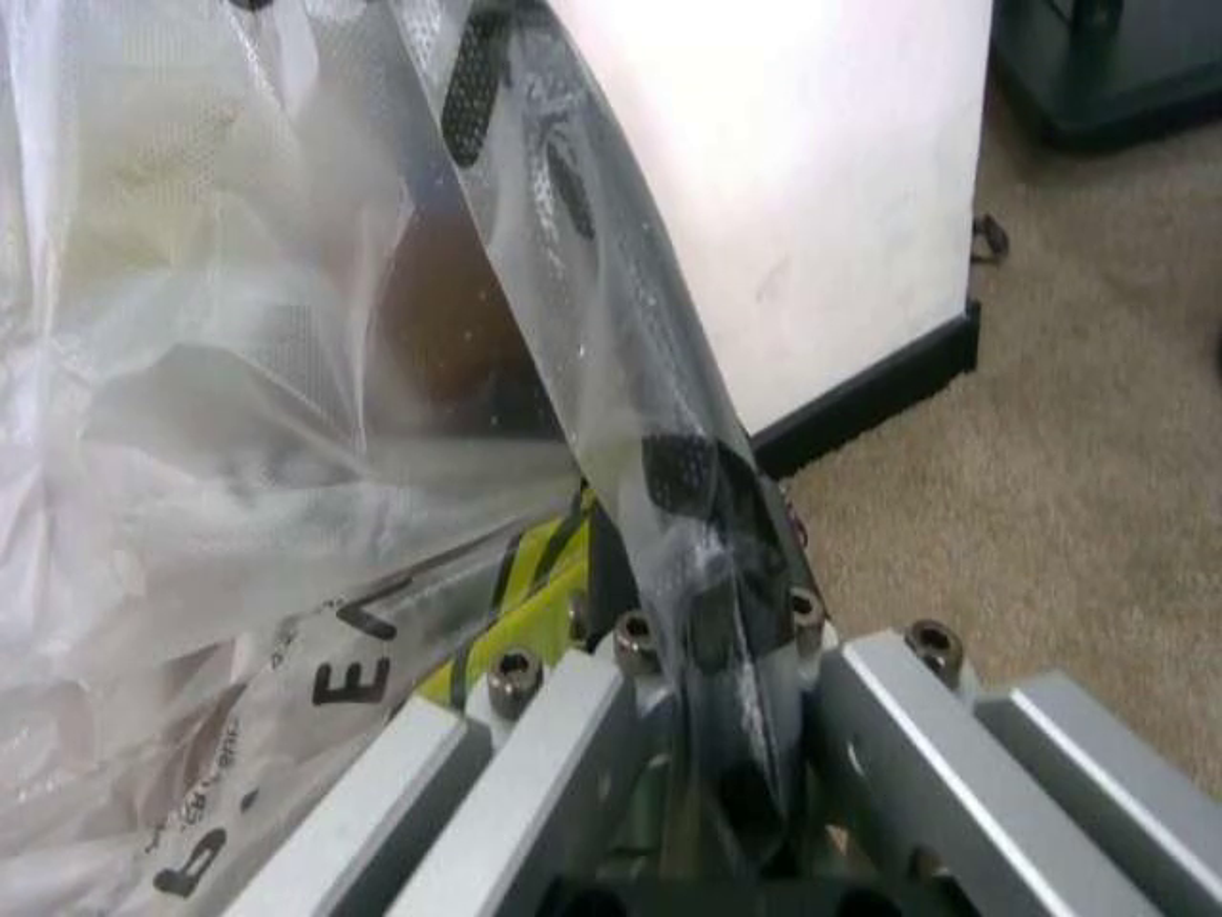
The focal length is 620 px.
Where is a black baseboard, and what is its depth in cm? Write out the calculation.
Pixel: (902, 381)
Edge pixels: (862, 373), (889, 417)
Apparent span = √((889 - 862)² + (417 - 373)²) = 52 px
Physical span ≈ 4.8 cm
Depth = focal length × physical span / apparent span = 620 × 4.8 / 52 = 57.2 cm
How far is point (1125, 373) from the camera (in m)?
0.513
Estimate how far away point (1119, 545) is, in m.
0.444
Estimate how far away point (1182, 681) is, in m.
0.388
